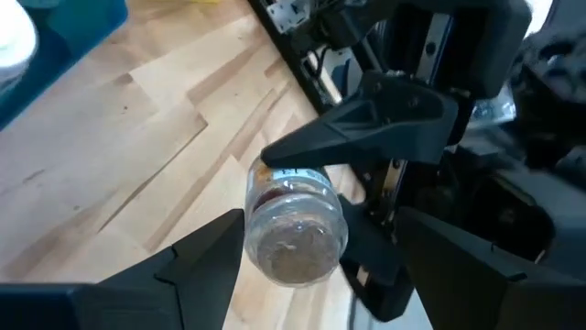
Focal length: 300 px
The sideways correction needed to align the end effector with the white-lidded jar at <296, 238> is 1.0 centimeters to the left.
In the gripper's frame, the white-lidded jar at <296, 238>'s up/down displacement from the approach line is 0.4 centimeters down.
